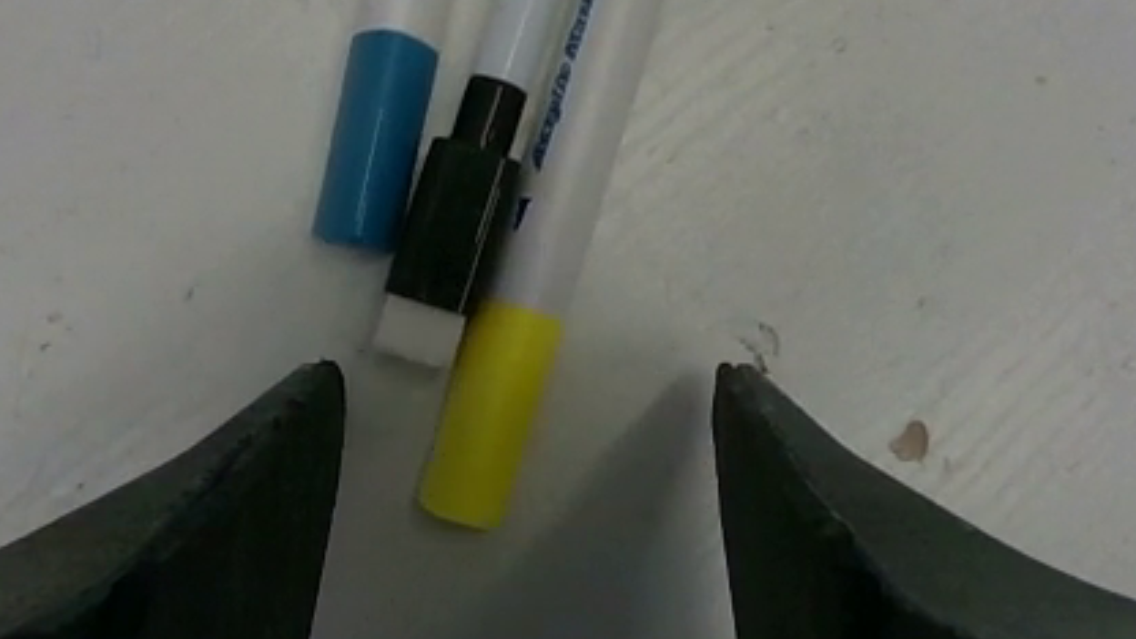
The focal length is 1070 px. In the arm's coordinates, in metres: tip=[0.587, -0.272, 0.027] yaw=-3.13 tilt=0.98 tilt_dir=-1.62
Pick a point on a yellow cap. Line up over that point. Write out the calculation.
Yellow cap: pixel (498, 370)
Going straight down, the gripper lands at: (544, 383)
Error right in the picture: about -0.007 m
Error up in the picture: about 0.002 m
Picture right, in the arm's axes = (cos(yaw), sin(yaw)) = (cos(-3.13), sin(-3.13)) = (-1.000, -0.012)
Picture up, in the arm's axes = (-sin(yaw), cos(yaw)) = (0.012, -1.000)
Move = error right * picture right + error up * picture up = -0.007 * (-1.000, -0.012) + 0.002 * (0.012, -1.000) = (0.007, -0.002) m
New position = tip + move = (0.587, -0.272) + (0.007, -0.002) = (0.594, -0.274) m
Distance to move = sqrt(0.007^2 + (-0.002)^2) = 0.007 m
Already lined up (within 0.02 m)? 0.007 < 0.02, so yes
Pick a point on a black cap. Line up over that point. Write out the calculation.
Black cap: pixel (468, 184)
Going straight down, the gripper lands at: (544, 383)
Error right in the picture: about -0.011 m
Error up in the picture: about 0.028 m
Picture right, in the arm's axes = (cos(yaw), sin(yaw)) = (cos(-3.13), sin(-3.13)) = (-1.000, -0.012)
Picture up, in the arm's axes = (-sin(yaw), cos(yaw)) = (0.012, -1.000)
Move = error right * picture right + error up * picture up = -0.011 * (-1.000, -0.012) + 0.028 * (0.012, -1.000) = (0.011, -0.028) m
New position = tip + move = (0.587, -0.272) + (0.011, -0.028) = (0.598, -0.300) m
Distance to move = sqrt(0.011^2 + (-0.028)^2) = 0.030 m
Already lined up (within 0.02 m)? 0.030 >= 0.02, so no
